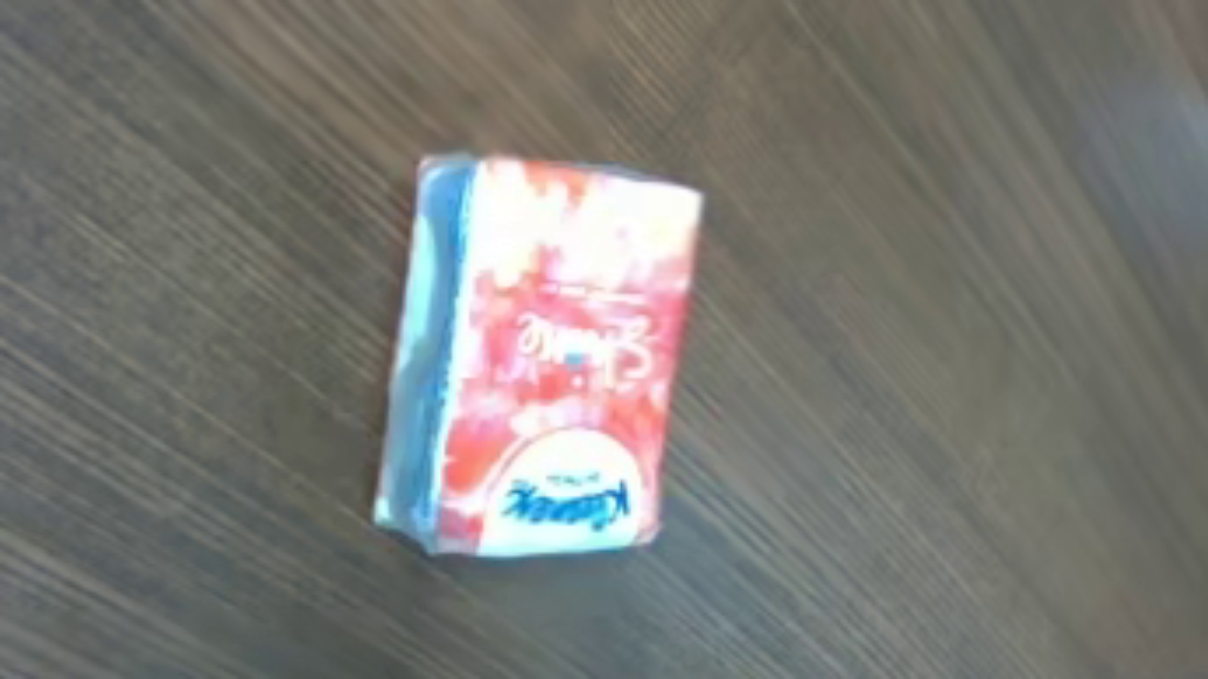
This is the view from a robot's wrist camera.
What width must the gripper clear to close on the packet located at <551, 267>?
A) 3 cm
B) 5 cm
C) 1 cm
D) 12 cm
B
